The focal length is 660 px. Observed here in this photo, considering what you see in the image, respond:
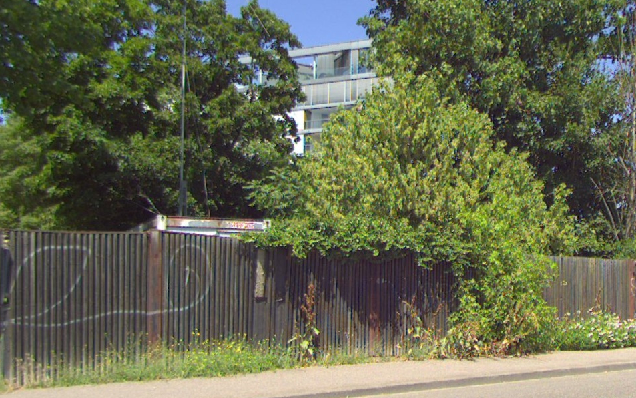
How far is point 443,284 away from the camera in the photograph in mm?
12937

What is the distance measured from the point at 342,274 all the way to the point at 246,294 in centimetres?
188

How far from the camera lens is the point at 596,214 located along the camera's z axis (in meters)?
19.0

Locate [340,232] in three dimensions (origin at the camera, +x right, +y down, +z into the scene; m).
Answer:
(0.40, 0.55, 11.47)

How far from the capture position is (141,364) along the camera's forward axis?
936cm

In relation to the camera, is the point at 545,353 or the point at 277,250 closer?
the point at 277,250

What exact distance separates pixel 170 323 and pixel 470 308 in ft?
19.3

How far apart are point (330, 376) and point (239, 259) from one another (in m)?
2.51

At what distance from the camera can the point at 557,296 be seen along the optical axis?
14661 millimetres

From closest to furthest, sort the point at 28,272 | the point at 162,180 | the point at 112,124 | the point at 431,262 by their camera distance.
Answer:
the point at 28,272 → the point at 431,262 → the point at 162,180 → the point at 112,124

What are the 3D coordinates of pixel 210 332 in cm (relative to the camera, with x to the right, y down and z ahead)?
(-166, 201, 1043)

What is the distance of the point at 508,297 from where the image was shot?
1345 centimetres

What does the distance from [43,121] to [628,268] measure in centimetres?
2393

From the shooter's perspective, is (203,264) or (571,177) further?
(571,177)

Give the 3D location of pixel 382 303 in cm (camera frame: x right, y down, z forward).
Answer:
(121, 188, 1218)

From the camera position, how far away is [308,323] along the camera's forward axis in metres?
11.1

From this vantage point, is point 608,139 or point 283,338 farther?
point 608,139

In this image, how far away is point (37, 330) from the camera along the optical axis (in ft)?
30.3

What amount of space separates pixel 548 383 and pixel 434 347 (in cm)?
302

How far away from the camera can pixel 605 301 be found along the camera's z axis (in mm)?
14715

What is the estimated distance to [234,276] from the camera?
1067 cm

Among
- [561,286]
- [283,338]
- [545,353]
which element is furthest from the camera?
[561,286]

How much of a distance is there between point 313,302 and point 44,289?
4167mm
